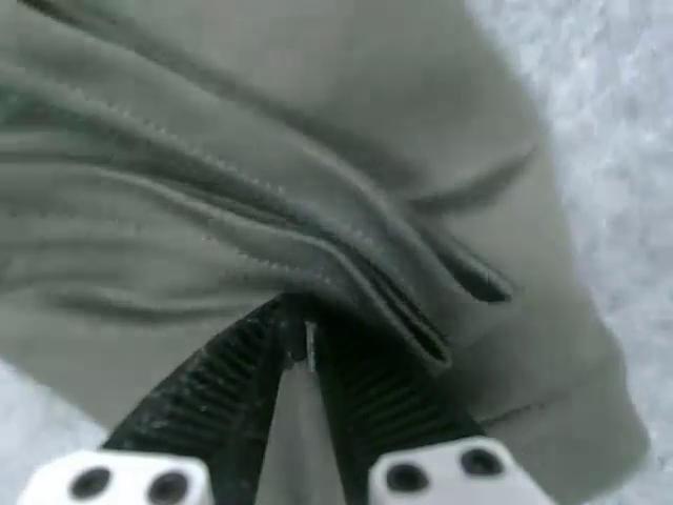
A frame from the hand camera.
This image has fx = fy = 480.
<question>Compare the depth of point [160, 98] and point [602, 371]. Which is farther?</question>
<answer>point [602, 371]</answer>
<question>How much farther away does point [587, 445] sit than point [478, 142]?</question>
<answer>3.0 cm</answer>
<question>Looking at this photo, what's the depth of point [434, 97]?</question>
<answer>10.3 cm</answer>
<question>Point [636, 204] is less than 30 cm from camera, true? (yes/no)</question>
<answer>yes</answer>
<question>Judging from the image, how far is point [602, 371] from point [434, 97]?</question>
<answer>8.6 cm</answer>
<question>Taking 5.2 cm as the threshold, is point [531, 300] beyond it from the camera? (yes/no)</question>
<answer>yes</answer>
